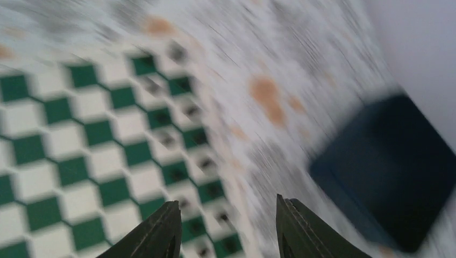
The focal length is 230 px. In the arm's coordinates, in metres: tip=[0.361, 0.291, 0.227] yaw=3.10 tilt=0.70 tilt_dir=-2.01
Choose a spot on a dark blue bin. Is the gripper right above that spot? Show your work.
Dark blue bin: at (387, 166)
Where the gripper would land: (184, 188)
Offset right in the image ≈ 0.345 m
Offset up in the image ≈ 0.029 m
Image right, in the arm's axes = (cos(yaw), sin(yaw)) = (cos(3.10), sin(3.10)) = (-0.999, 0.042)
Image up, in the arm's axes = (-sin(yaw), cos(yaw)) = (-0.042, -0.999)
Move = offset right × image right + offset up × image up = 0.345 × (-0.999, 0.042) + 0.029 × (-0.042, -0.999) = (-0.346, -0.014) m
New position = tip + move = (0.361, 0.291) + (-0.346, -0.014) = (0.015, 0.277) m
Length of the move = √((-0.346)² + (-0.014)²) = 0.346 m
Lined up (within 0.02 m)? 0.346 ≥ 0.02, so no
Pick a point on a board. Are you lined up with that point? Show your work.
Board: at (80, 145)
Where the gripper would land: (184, 188)
Offset right in the image ≈ -0.125 m
Offset up in the image ≈ 0.051 m
Image right, in the arm's axes = (cos(yaw), sin(yaw)) = (cos(3.10), sin(3.10)) = (-0.999, 0.042)
Image up, in the arm's axes = (-sin(yaw), cos(yaw)) = (-0.042, -0.999)
Move = offset right × image right + offset up × image up = -0.125 × (-0.999, 0.042) + 0.051 × (-0.042, -0.999) = (0.123, -0.056) m
New position = tip + move = (0.361, 0.291) + (0.123, -0.056) = (0.484, 0.235) m
Length of the move = √(0.123² + (-0.056)²) = 0.135 m
Lined up (within 0.02 m)? 0.135 ≥ 0.02, so no
